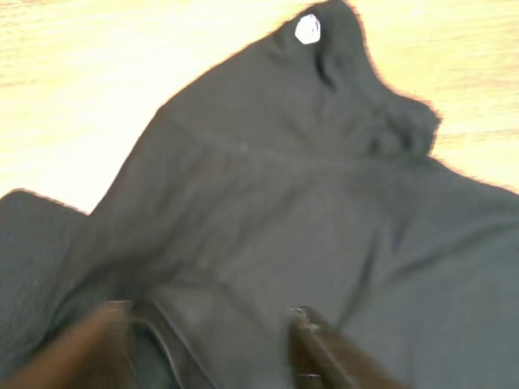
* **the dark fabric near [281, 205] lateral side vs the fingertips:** Right
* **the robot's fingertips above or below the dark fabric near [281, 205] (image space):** Below
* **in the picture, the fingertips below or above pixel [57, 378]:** Above
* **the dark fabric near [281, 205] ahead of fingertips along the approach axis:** 5.5 inches
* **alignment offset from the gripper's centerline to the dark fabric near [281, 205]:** 1.9 inches to the right, 1.5 inches down
